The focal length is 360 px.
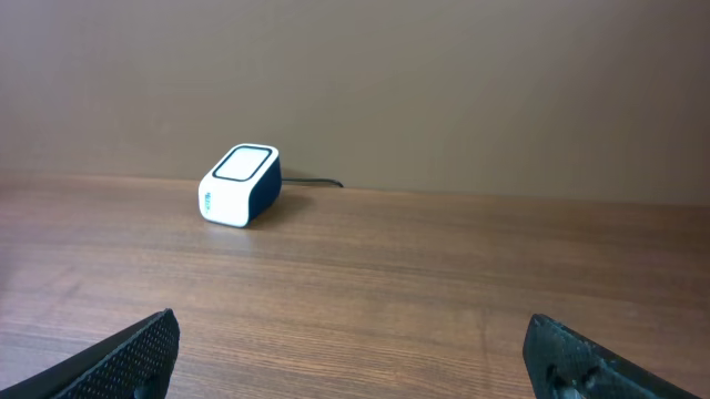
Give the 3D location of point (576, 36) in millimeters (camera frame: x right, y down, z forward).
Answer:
(308, -223, 489)

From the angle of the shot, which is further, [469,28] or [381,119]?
[381,119]

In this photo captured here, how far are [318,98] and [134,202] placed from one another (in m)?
0.358

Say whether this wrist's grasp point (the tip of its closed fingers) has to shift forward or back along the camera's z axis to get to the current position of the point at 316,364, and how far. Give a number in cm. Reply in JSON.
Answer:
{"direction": "forward", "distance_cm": 21.2}

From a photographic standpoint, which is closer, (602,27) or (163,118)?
(602,27)

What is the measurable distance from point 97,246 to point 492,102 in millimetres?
599

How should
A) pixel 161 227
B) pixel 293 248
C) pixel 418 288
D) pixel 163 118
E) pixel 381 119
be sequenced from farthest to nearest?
pixel 163 118 > pixel 381 119 > pixel 161 227 > pixel 293 248 > pixel 418 288

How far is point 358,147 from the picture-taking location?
0.614 metres

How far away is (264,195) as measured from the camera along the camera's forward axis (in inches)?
21.46

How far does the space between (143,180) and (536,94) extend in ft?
2.331

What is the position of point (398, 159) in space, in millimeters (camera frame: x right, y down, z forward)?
(80, -66, 611)

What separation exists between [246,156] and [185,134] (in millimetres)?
178

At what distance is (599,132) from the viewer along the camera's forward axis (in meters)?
0.540

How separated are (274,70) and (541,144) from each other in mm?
440

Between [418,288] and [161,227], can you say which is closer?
[418,288]

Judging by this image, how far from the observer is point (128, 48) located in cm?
59.8

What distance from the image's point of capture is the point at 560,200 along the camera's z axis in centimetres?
59.0

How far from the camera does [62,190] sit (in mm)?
660

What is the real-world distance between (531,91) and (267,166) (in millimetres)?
407

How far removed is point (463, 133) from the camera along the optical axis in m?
0.574

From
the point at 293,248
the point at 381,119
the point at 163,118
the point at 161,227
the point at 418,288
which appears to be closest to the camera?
the point at 418,288

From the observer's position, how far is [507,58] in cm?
51.5

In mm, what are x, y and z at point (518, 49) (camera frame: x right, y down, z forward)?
(237, -212, 508)

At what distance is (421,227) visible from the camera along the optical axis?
517mm

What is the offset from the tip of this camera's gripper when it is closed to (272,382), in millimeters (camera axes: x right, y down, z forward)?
(-64, 116, 196)

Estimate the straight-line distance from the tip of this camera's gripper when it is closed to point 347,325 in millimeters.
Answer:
268

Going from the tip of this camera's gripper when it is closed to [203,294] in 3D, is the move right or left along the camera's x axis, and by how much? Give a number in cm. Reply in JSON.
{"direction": "left", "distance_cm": 16.1}
